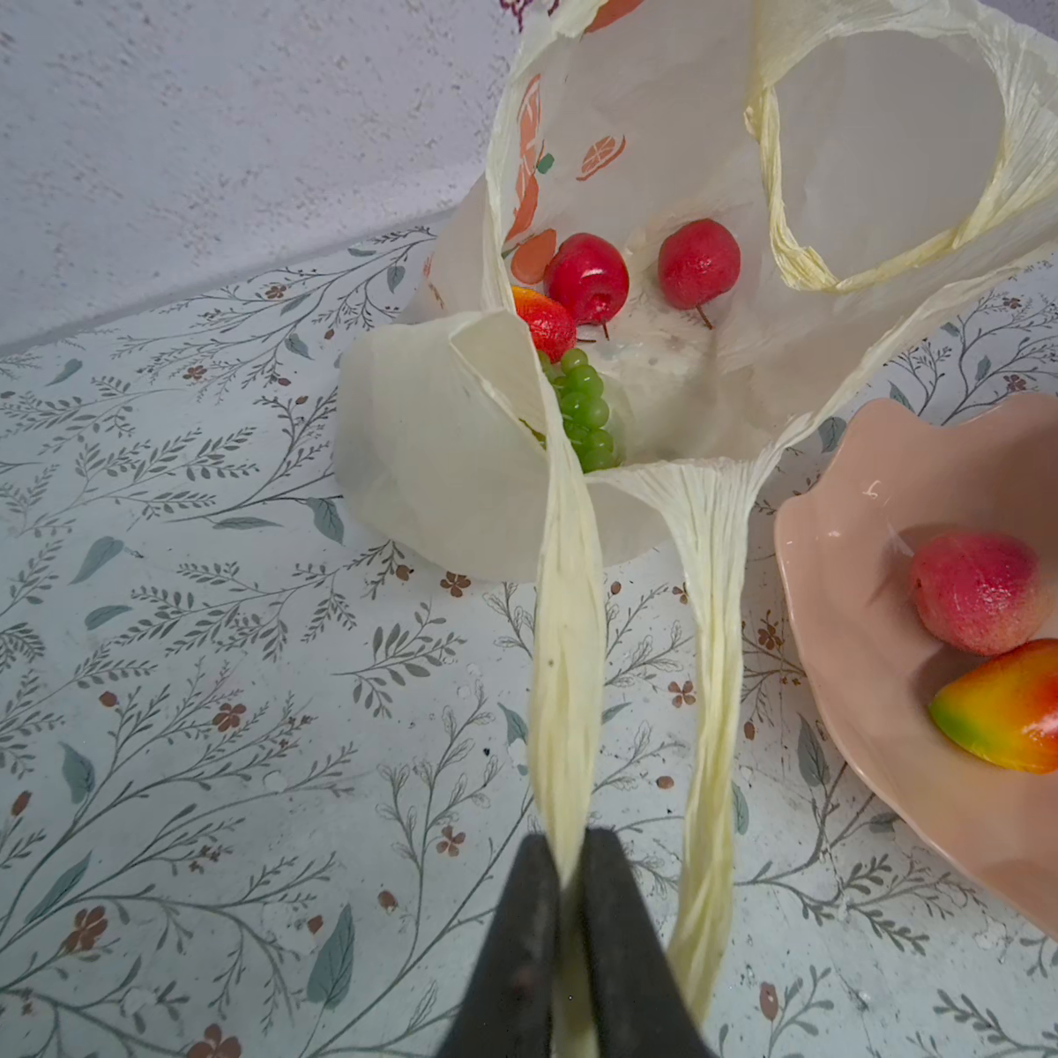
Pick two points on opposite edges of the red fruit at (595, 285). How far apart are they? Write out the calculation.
Real size ≈ 5.6 cm
Edge pixels: (559, 249), (619, 309)
Size in the image = √((619 − 559)² + (309 − 249)²) = 85 px
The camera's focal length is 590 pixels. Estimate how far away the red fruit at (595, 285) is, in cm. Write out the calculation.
Depth = focal length × real size / size in the image = 590 × 5.6 / 85 = 38.9 cm
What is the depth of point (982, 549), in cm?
28.3
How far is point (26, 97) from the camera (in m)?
0.368
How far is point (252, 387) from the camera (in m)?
0.405
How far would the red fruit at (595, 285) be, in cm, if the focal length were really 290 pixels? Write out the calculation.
Depth = focal length × real size / size in the image = 290 × 5.6 / 85 = 19.1 cm
